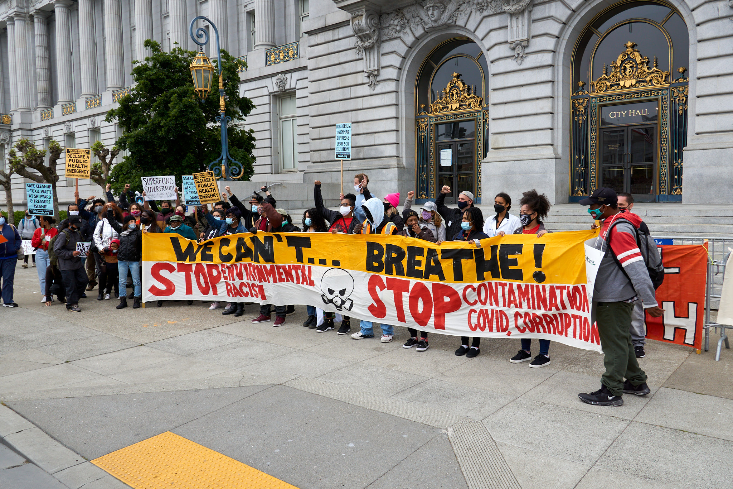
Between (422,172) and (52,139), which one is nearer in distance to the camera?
(422,172)

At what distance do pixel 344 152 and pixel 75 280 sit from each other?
6451 millimetres

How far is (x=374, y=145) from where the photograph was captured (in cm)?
2105

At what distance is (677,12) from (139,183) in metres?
17.2

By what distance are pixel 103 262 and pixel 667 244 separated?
9969mm

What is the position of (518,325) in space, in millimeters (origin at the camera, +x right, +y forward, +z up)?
(1756, 6352, -937)

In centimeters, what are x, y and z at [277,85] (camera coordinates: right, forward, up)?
(-464, 2862, 828)

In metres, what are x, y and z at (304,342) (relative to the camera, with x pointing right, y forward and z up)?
(-0.85, 7.49, -1.34)

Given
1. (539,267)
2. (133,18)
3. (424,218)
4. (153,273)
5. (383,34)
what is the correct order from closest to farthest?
(539,267)
(424,218)
(153,273)
(383,34)
(133,18)

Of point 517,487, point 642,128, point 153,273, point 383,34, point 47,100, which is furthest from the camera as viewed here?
point 47,100

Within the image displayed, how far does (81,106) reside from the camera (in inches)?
1773

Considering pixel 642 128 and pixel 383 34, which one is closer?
pixel 642 128

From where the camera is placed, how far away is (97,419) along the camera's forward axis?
4891 mm

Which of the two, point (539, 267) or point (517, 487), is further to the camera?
point (539, 267)

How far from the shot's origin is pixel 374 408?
16.3 ft

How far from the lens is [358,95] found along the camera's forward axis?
2127cm

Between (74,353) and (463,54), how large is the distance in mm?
16756

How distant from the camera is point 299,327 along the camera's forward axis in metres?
8.40

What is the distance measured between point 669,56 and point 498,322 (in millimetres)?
13520

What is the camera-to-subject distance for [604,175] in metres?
17.3

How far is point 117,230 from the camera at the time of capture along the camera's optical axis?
1035cm

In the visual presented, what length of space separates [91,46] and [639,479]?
50201 mm

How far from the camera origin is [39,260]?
1134 cm
